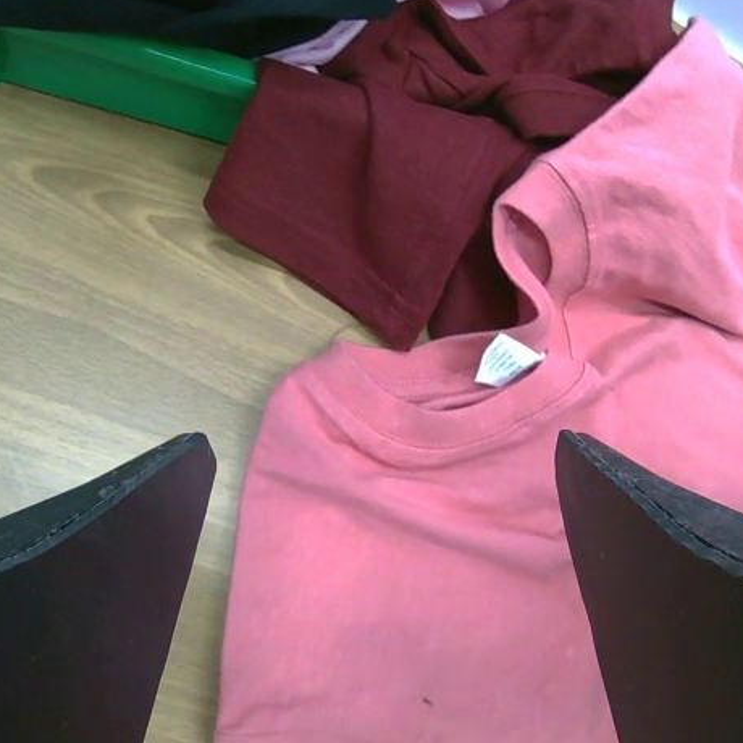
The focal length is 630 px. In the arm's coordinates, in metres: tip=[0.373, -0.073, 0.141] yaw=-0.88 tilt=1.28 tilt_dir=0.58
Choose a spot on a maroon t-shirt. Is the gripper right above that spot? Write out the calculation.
Maroon t-shirt: pixel (362, 173)
Spot straight below the gripper: (291, 519)
Offset right in the picture ≈ 0.011 m
Offset up in the picture ≈ 0.131 m
Picture right, in the arm's axes = (cos(yaw), sin(yaw)) = (cos(-0.88), sin(-0.88)) = (0.637, -0.771)
Picture up, in the arm's axes = (-sin(yaw), cos(yaw)) = (0.771, 0.637)
Move = offset right × picture right + offset up × picture up = 0.011 × (0.637, -0.771) + 0.131 × (0.771, 0.637) = (0.108, 0.075) m
New position = tip + move = (0.373, -0.073) + (0.108, 0.075) = (0.481, 0.002) m
Distance to move = √(0.108² + 0.075²) = 0.131 m
Lined up (within 0.02 m)? 0.131 ≥ 0.02, so no
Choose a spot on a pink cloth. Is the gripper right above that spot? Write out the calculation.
Pink cloth: pixel (409, 619)
Spot straight below the gripper: (291, 519)
Offset right in the picture ≈ 0.052 m
Offset up in the picture ≈ -0.039 m
Picture right, in the arm's axes = (cos(yaw), sin(yaw)) = (cos(-0.88), sin(-0.88)) = (0.637, -0.771)
Picture up, in the arm's axes = (-sin(yaw), cos(yaw)) = (0.771, 0.637)
Move = offset right × picture right + offset up × picture up = 0.052 × (0.637, -0.771) + (-0.039) × (0.771, 0.637) = (0.003, -0.065) m
New position = tip + move = (0.373, -0.073) + (0.003, -0.065) = (0.376, -0.138) m
Distance to move = √(0.003² + (-0.065)²) = 0.065 m
Lined up (within 0.02 m)? 0.065 ≥ 0.02, so no
